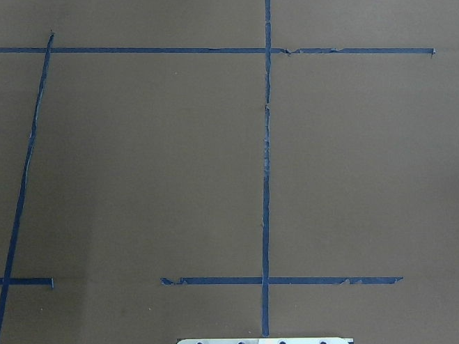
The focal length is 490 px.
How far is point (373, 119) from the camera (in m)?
0.86
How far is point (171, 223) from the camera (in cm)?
78.8
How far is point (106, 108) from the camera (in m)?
0.86
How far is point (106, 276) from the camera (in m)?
0.76
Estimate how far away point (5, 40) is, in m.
0.90
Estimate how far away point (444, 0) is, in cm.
94.0
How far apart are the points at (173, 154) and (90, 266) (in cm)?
21.4
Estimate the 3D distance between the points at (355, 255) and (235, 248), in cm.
19.1
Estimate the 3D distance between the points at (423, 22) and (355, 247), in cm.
44.0
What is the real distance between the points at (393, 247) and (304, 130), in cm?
24.0
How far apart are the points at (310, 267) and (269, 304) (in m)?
0.09
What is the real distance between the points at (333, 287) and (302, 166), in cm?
19.7
